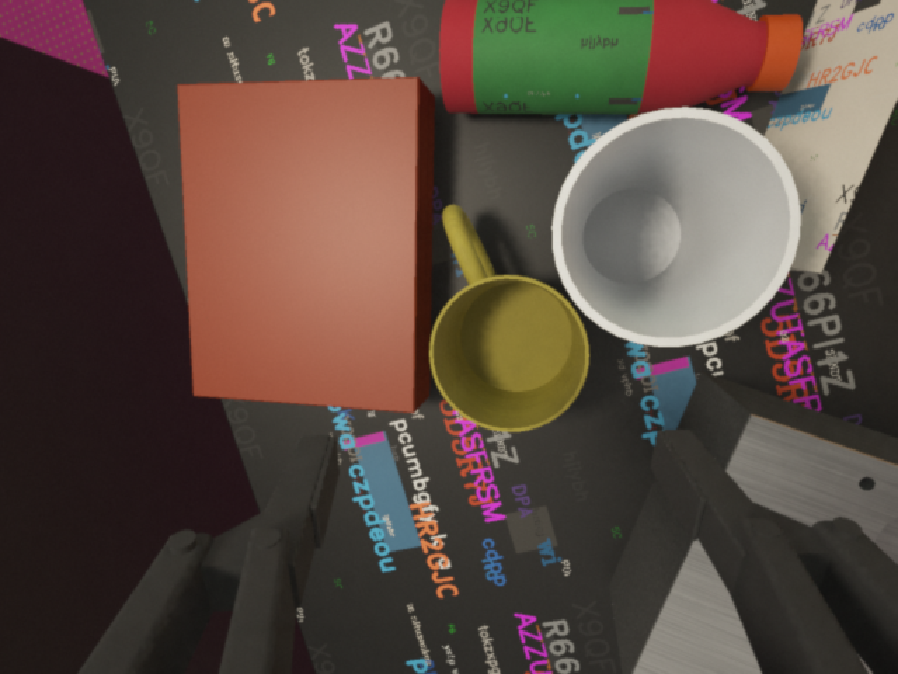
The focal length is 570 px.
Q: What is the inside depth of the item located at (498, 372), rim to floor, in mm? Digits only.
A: 51
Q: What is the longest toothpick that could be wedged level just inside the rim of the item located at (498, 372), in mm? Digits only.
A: 70
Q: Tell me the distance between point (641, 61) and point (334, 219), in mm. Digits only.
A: 158
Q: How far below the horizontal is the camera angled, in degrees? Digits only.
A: 76
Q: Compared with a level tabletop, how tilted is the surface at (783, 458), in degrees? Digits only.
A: 0
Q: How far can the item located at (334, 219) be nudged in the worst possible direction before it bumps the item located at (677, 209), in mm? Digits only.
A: 74
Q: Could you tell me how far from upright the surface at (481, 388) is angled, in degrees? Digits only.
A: 8
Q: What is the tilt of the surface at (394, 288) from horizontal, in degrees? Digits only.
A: 0
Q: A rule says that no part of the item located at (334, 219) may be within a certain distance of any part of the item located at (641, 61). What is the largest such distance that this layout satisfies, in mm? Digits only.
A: 12
